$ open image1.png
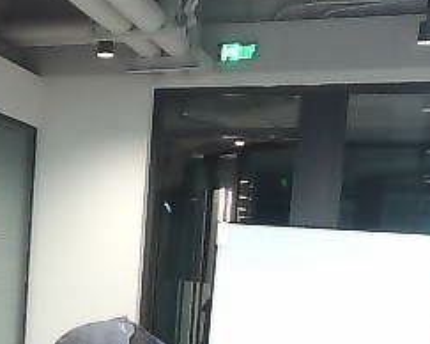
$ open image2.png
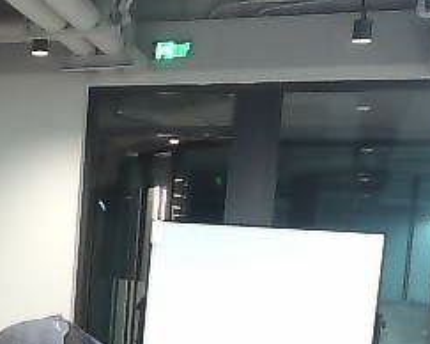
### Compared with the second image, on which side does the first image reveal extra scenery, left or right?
left

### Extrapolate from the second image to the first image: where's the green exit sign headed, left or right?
right

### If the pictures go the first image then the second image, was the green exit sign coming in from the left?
no

